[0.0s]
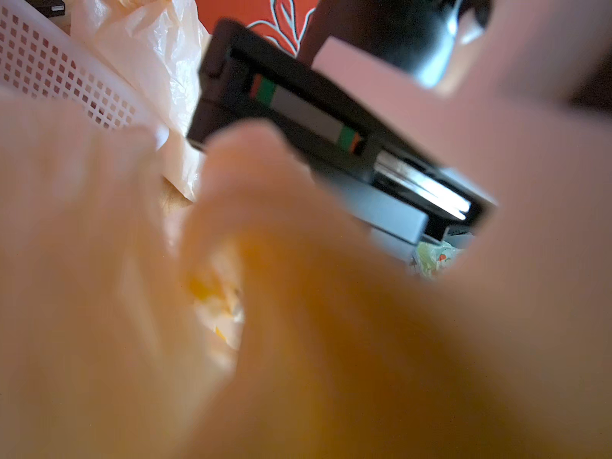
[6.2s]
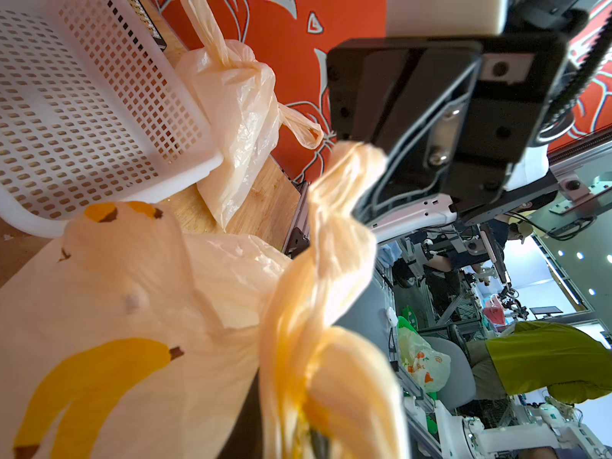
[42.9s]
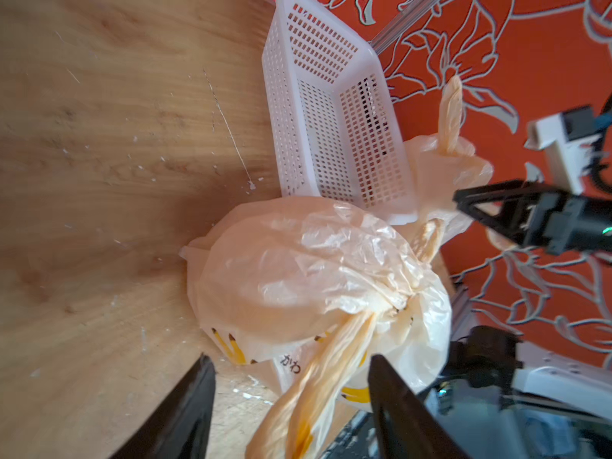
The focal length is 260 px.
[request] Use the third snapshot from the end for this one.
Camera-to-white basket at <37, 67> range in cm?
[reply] 28.3 centimetres
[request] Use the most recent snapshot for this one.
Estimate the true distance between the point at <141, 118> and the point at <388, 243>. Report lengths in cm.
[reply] 29.7 centimetres
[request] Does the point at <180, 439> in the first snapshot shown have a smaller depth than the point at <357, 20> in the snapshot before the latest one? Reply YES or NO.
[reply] YES
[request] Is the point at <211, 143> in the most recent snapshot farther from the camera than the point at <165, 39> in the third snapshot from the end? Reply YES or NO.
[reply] YES
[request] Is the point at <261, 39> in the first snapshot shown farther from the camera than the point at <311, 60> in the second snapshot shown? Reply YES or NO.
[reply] NO
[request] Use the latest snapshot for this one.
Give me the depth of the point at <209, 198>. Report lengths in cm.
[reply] 31.7 centimetres
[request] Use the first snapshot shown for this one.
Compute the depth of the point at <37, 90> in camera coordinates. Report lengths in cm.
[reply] 29.6 centimetres
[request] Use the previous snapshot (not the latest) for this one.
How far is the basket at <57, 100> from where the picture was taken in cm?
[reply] 30.9 centimetres
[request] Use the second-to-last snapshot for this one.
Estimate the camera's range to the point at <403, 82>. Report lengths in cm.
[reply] 12.3 centimetres
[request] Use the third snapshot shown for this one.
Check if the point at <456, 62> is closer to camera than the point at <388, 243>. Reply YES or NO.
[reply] NO
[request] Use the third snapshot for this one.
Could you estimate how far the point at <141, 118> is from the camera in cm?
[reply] 28.3 centimetres
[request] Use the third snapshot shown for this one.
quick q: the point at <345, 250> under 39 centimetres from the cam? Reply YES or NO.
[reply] YES
